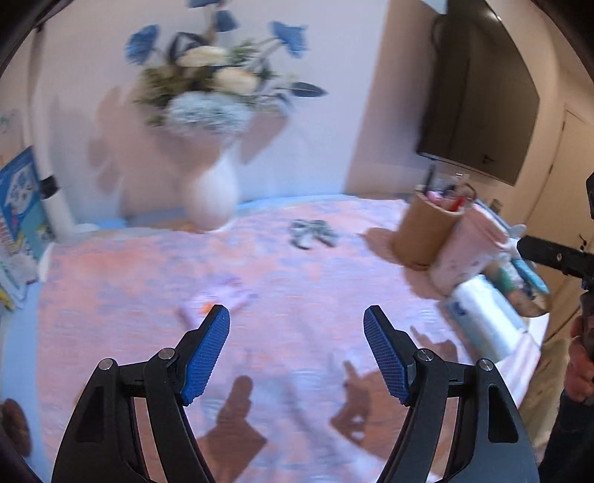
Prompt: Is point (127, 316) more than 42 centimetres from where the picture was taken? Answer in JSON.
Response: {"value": false}

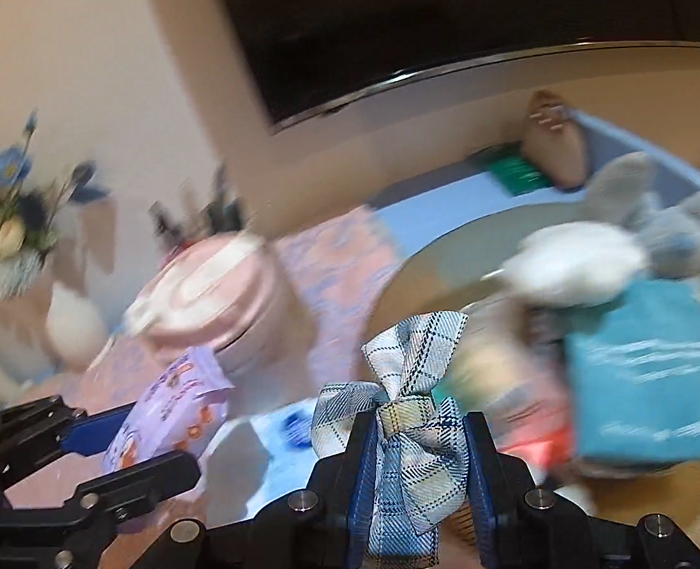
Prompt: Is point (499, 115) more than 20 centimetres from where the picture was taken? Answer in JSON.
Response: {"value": true}

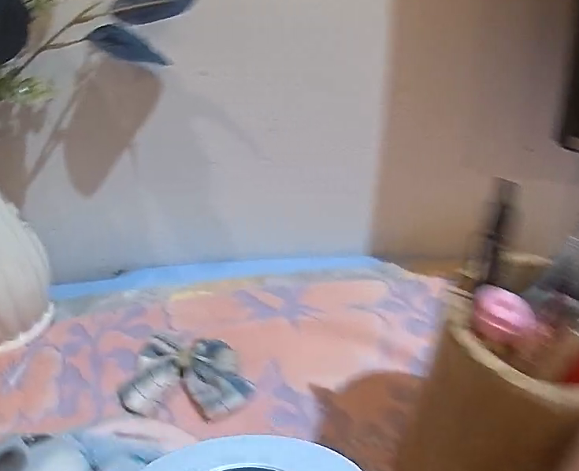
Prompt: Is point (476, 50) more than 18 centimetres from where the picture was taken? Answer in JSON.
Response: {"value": true}

